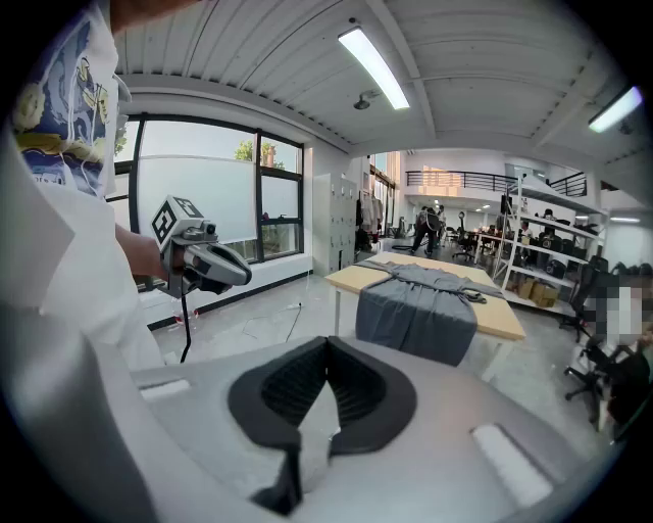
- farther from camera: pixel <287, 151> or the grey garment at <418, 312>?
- Pixel <287, 151>.
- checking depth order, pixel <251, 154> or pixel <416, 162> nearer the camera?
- Pixel <251, 154>.
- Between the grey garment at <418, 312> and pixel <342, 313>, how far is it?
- ~4.4 feet.
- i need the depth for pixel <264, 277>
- ~7.6 feet.
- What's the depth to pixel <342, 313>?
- ~6.0 feet.
